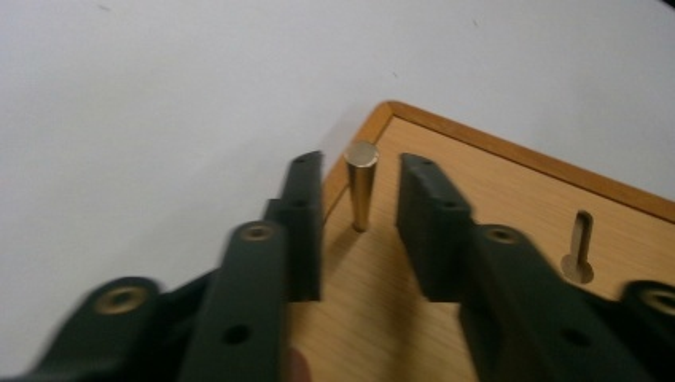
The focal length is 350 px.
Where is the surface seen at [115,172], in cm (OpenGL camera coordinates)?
(-8.2, 0.7, -12.6)

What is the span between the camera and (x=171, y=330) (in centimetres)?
6.2

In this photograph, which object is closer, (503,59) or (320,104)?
(320,104)

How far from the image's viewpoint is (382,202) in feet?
0.431

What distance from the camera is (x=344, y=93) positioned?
17.0 centimetres

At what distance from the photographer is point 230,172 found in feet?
0.451

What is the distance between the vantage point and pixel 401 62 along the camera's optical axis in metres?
0.189

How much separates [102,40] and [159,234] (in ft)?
0.303

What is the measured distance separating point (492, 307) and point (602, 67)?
261 millimetres

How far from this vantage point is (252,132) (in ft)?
0.484

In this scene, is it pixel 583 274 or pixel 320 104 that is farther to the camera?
pixel 320 104

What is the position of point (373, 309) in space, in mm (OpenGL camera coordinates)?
(10, -34, -98)

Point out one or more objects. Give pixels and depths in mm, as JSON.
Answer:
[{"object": "small brass pin", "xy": [362, 187], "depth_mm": 93}]

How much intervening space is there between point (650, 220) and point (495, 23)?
0.152 meters

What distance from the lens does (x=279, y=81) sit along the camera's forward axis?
0.162 m

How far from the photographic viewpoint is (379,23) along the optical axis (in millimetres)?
198

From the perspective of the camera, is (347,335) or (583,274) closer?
(347,335)

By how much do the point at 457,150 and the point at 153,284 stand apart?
137mm
